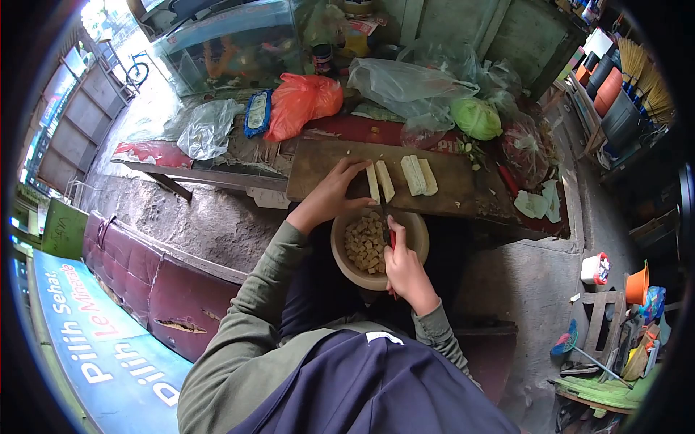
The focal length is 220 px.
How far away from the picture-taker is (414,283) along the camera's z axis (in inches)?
13.67

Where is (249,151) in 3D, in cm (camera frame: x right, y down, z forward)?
(-27.1, -17.8, 51.2)

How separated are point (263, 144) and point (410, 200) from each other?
0.391 metres

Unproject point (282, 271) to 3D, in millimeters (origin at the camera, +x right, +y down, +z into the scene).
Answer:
(-124, 89, 365)

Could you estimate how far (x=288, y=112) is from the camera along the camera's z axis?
470 millimetres

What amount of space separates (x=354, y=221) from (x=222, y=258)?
952 mm

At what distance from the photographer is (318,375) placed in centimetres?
18.5

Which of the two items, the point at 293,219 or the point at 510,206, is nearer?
the point at 293,219

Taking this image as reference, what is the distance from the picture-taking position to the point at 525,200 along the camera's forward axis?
18.19 inches

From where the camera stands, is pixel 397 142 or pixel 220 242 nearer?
pixel 397 142

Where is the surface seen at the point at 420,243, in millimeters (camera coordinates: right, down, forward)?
(150, 53, 483)

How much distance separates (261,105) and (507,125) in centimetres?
68.7

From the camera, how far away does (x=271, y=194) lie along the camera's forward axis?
37.84 inches

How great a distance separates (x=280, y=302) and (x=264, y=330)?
0.073m

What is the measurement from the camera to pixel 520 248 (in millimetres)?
1117

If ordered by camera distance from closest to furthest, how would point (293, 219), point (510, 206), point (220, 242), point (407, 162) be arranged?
1. point (293, 219)
2. point (407, 162)
3. point (510, 206)
4. point (220, 242)

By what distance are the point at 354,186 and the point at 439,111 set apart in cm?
33.6

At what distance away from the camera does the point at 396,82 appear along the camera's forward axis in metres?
0.448

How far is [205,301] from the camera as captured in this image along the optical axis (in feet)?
2.112

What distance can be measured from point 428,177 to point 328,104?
290 mm

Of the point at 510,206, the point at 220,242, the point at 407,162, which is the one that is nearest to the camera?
the point at 407,162

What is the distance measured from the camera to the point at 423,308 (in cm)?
33.3

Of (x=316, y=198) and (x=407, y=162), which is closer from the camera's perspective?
(x=316, y=198)
